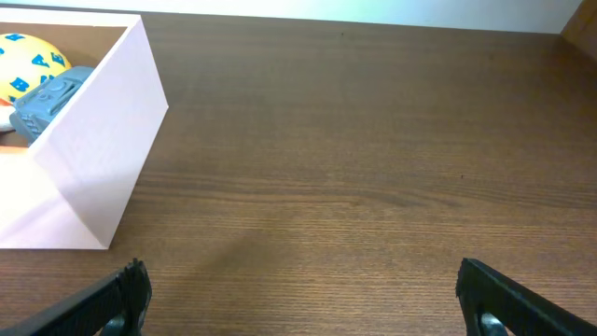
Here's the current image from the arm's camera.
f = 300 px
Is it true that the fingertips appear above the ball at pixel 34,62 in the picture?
no

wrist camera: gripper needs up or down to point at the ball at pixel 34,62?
up

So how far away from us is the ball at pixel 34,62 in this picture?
about 257mm

